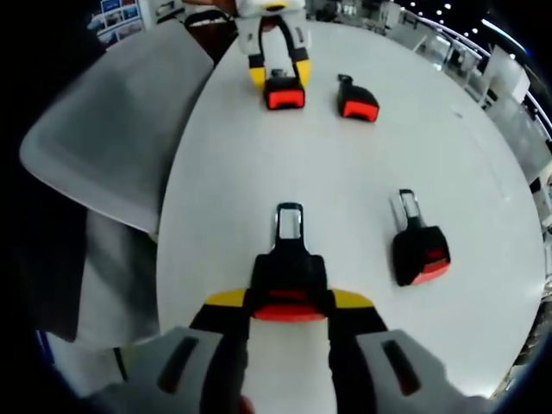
**How far is the spot at pixel column 246, row 205 from me, looking through this camera, in cm? Answer in JSON.**
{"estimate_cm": 16.1}

**How much distance separates the camera from the spot at pixel column 278, row 344, in cm? Answer in JSON.**
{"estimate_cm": 11.2}

**how far away is the spot at pixel column 359, row 93 from the camera in this shot
Report lengths in cm. Answer in JSON.**
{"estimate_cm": 19.4}

